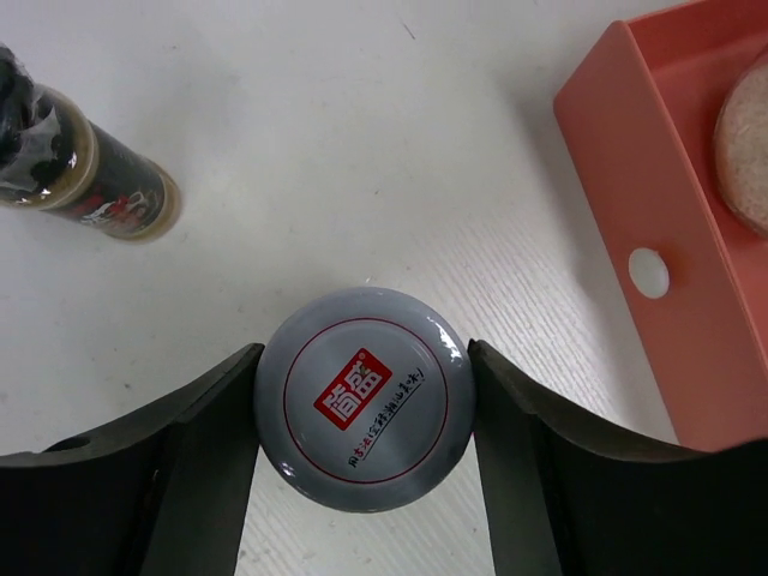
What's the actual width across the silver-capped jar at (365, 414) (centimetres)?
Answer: Looks like 5.8 cm.
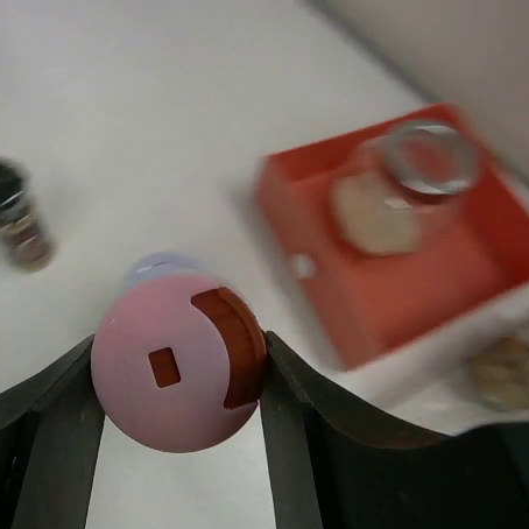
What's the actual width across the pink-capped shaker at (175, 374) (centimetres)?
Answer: Looks like 4.6 cm.
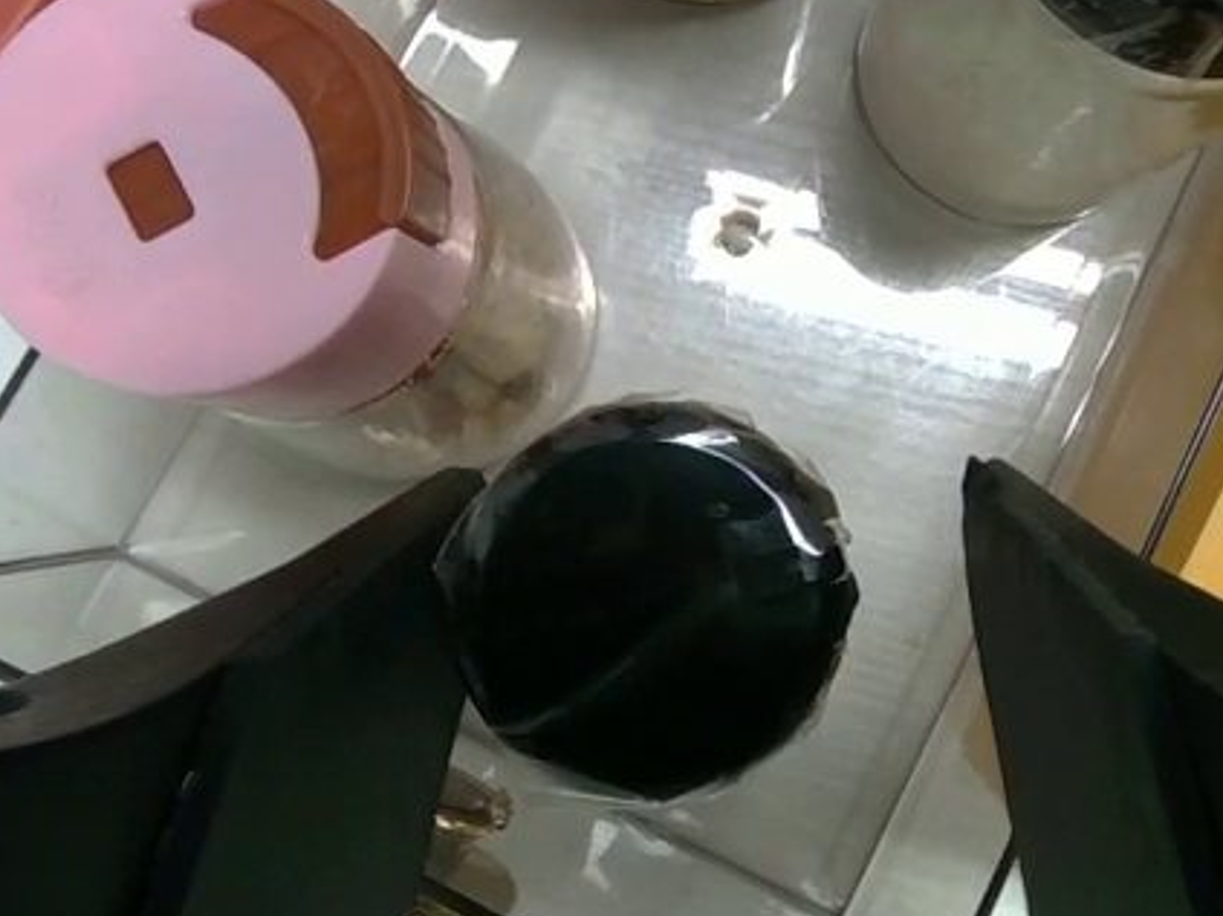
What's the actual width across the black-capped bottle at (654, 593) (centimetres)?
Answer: Looks like 4.0 cm.
